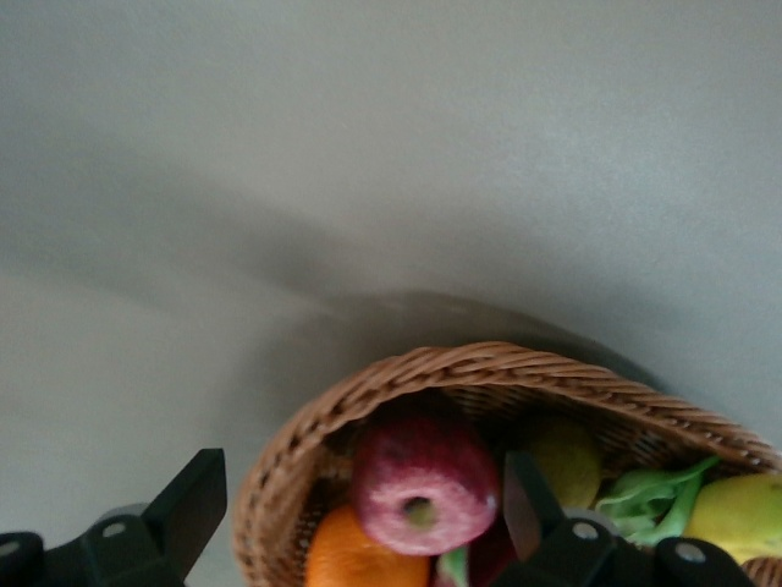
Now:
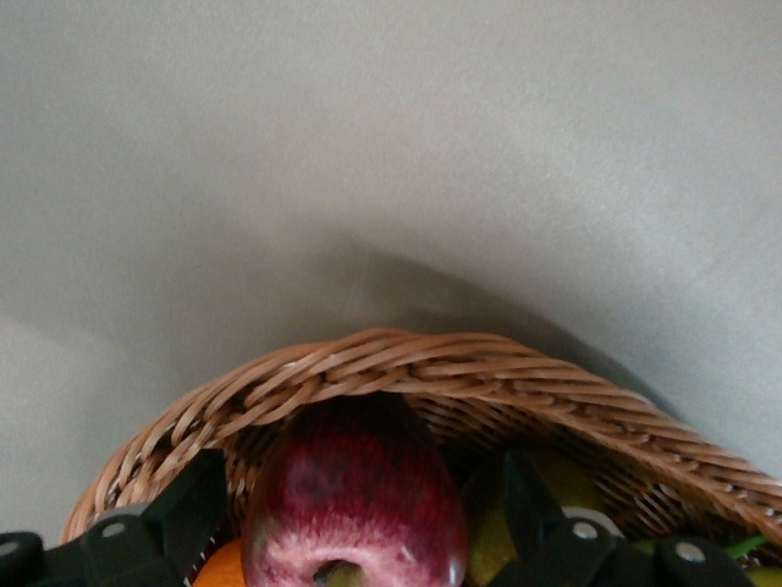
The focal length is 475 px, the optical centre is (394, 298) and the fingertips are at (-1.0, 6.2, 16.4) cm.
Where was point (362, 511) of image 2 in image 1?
[427, 464]
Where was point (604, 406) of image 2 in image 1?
[577, 377]
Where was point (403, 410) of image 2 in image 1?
[444, 399]
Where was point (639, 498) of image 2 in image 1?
[633, 443]
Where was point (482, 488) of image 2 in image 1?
[508, 447]
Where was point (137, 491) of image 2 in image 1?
[278, 473]
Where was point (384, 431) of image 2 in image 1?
[434, 414]
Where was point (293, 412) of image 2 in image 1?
[375, 408]
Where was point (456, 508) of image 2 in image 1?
[488, 458]
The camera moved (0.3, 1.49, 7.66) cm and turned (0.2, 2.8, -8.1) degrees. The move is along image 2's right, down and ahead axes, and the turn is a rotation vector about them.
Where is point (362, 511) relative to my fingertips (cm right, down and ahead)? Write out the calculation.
Same point in image 1: (427, 464)
Lens distortion: small
Without the rotation = (427, 464) rotated by (-0.2, -2.8, 8.1) degrees = (380, 467)
Disparity in y = 467 − 511 = -44 px
Pixels from centre = 467 − 298 = 169 px
Depth = (focal length × move down − pixels from centre × move ahead) / disparity = (475 × 1.49 − 169 × 7.66) / (-44) = (707.75 − 1294.54) / (-44) = -586.79 / (-44) = 13.3 cm
Right of the camera = (x − centre x) × depth / focal length = (362 − 394) × 13.3 / 475 = -0.9 cm
Down from the camera = (y − centre y) × depth / focal length = (511 − 298) × 13.3 / 475 = 6.0 cm
Offset = (right, down, depth) − fingertips = (-0.9, 6.0, 13.3) − (-1.0, 6.2, 16.4) = (0.1, -0.2, -3.1) cm
Between the fingers? maybe
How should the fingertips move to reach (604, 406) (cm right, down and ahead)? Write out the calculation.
Same point in image 1: (577, 377)
Lens distortion: small
Without the rotation = (577, 377) rotated by (-0.2, -2.8, 8.1) degrees = (538, 400)
Disparity in x = 538 − 604 = -66 px
Pixels from centre = 538 − 394 = 144 px
Depth = (focal length × move right − pixels from centre × move ahead) / disparity = (475 × 0.3 − 144 × 7.66) / (-66) = (142.5 − 1103.04) / (-66) = -960.54 / (-66) = 14.6 cm
Right of the camera = (x − centre x) × depth / focal length = (604 − 394) × 14.6 / 475 = 6.5 cm
Down from the camera = (y − centre y) × depth / focal length = (406 − 298) × 14.6 / 475 = 3.3 cm
Offset = (right, down, depth) − fingertips = (6.5, 3.3, 14.6) − (-1.0, 6.2, 16.4) = (7.5, -2.9, -1.8) cm
Between the fingers? no
